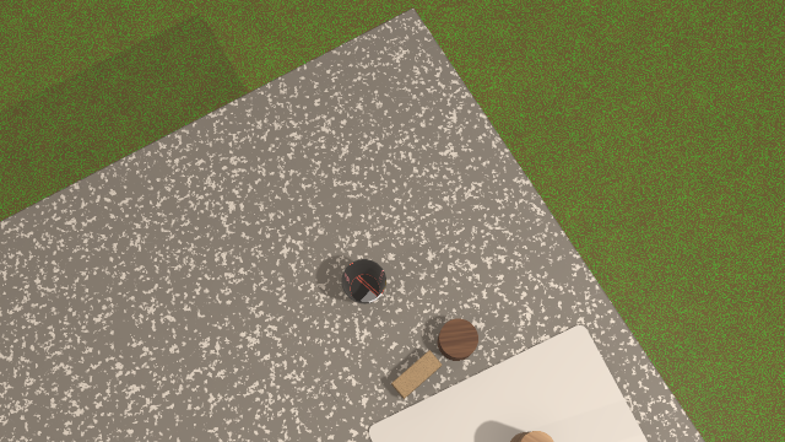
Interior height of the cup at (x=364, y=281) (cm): 4.2 cm
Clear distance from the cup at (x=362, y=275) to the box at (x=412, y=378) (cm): 7.8 cm
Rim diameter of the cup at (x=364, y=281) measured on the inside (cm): 4.6 cm
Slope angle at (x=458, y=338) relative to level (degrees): 0 degrees
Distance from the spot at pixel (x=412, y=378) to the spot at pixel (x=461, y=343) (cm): 6.5 cm
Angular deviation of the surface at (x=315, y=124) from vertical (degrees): 90 degrees
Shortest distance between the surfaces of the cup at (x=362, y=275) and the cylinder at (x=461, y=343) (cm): 7.5 cm
